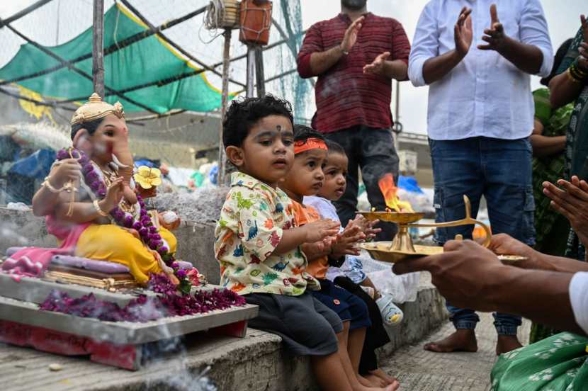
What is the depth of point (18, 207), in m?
3.604
